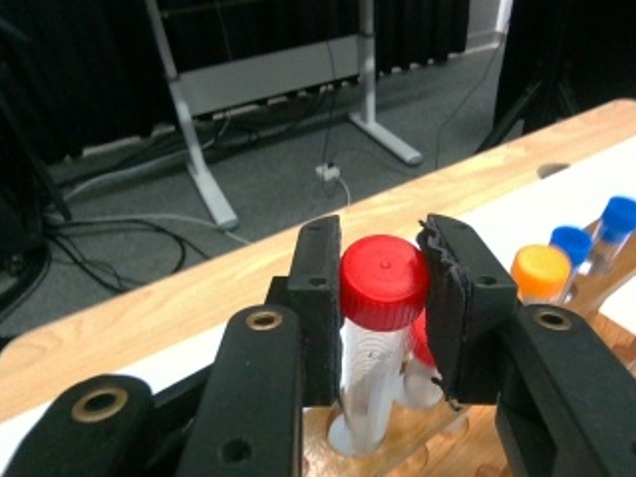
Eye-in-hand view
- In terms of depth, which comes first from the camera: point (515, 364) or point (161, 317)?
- That would be point (515, 364).
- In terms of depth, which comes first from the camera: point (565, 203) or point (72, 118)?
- That would be point (565, 203).
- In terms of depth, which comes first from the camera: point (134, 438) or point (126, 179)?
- That would be point (134, 438).
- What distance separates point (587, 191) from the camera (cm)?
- Approximately 40.4 centimetres.
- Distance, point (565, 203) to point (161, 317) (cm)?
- Around 37.4 centimetres, point to point.
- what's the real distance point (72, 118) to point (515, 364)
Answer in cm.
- ~208.0 centimetres
